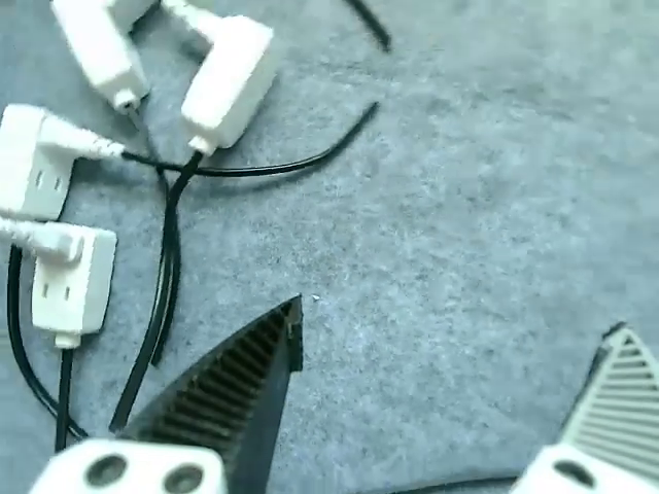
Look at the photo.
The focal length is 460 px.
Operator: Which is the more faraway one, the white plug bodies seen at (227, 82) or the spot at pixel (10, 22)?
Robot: The spot at pixel (10, 22) is farther.
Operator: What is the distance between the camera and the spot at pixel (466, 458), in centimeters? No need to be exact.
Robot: 20 centimeters, roughly.
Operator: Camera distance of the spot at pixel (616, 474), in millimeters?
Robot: 68 millimeters from the camera.
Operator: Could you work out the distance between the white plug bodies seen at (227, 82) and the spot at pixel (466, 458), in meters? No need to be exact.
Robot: About 0.19 meters apart.
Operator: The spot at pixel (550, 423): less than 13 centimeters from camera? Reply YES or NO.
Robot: NO.
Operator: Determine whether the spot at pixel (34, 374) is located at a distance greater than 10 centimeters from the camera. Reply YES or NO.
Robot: YES.
